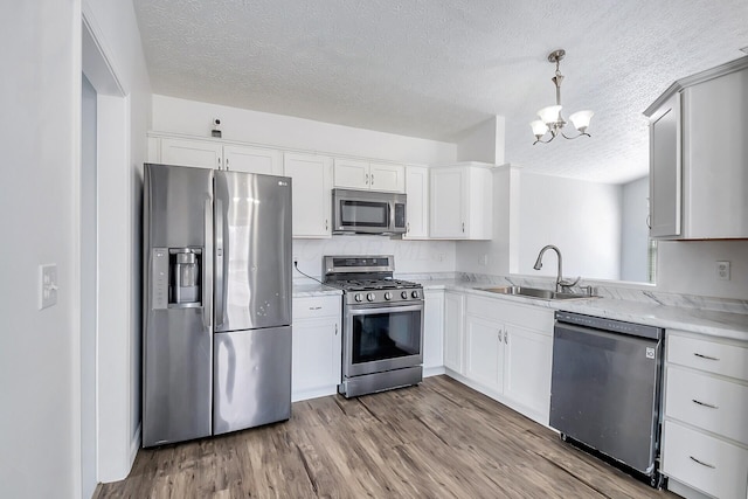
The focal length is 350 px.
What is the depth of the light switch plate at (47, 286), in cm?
94.2
